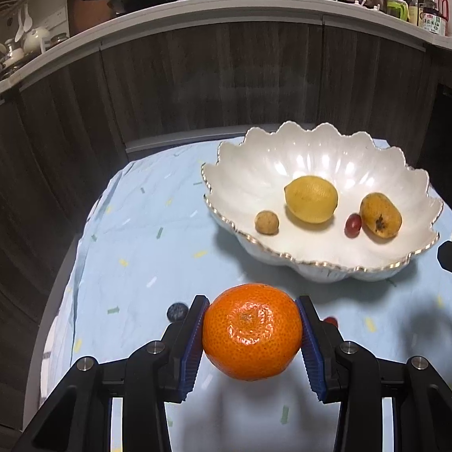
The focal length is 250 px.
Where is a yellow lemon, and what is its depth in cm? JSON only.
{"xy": [310, 197], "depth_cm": 25.1}
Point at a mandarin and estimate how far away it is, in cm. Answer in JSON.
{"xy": [253, 330], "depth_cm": 8.8}
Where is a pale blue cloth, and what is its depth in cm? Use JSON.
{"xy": [151, 247], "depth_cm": 26.8}
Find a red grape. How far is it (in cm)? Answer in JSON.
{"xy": [353, 226], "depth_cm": 26.0}
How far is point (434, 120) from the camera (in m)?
0.55
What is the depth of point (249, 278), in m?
0.24
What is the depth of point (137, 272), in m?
0.24
